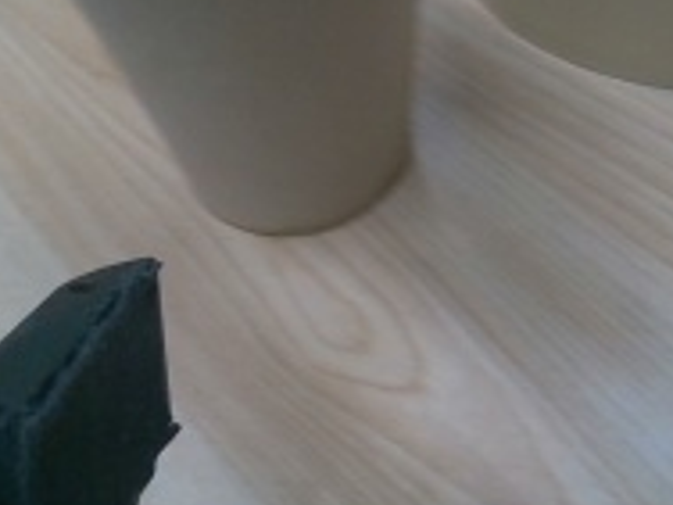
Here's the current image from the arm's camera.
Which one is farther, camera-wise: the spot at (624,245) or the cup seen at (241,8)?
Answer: the spot at (624,245)
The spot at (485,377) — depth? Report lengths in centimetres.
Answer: ~14.9 centimetres
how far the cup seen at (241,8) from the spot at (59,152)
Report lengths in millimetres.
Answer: ~101 millimetres
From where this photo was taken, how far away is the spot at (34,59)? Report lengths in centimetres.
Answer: ~21.6 centimetres
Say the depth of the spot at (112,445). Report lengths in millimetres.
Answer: ~81 millimetres
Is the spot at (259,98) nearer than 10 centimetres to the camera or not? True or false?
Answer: false
